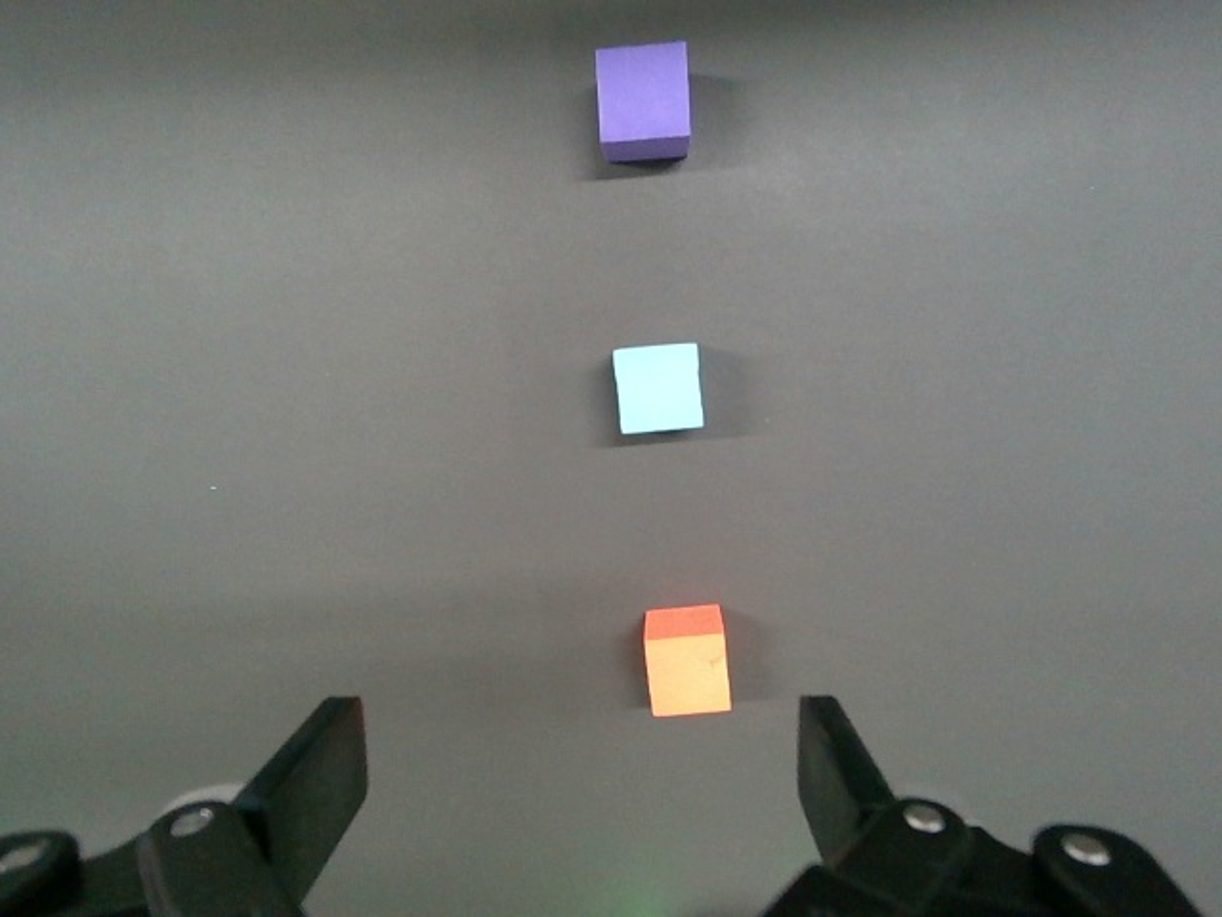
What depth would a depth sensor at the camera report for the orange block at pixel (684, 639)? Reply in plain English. The distance from the camera to the orange block at pixel (684, 639) is 55.8 cm.
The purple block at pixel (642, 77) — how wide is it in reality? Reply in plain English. Measured across, the purple block at pixel (642, 77) comes to 6.0 cm.
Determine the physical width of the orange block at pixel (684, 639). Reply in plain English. The orange block at pixel (684, 639) is roughly 5.8 cm across.
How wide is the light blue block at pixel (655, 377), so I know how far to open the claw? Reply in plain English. The real-world width of the light blue block at pixel (655, 377) is close to 5.8 cm.
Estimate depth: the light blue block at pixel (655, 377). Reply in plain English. The depth of the light blue block at pixel (655, 377) is 52.6 cm.
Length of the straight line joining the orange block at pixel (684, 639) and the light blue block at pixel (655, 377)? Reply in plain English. The straight-line distance between the orange block at pixel (684, 639) and the light blue block at pixel (655, 377) is 19.8 cm.
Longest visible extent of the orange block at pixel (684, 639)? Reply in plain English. Judging from the image, the orange block at pixel (684, 639) is about 8.1 cm long.
